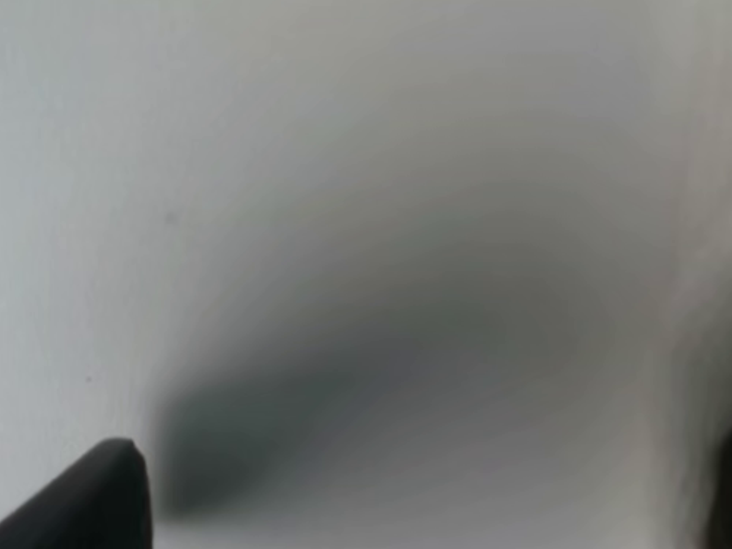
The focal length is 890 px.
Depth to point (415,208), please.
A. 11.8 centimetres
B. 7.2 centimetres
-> A
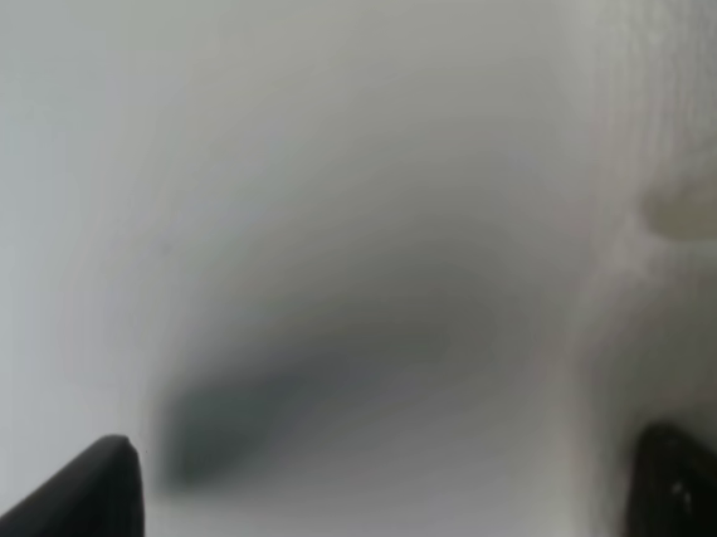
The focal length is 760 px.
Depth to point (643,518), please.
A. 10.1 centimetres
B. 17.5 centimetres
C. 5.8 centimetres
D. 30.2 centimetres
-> A
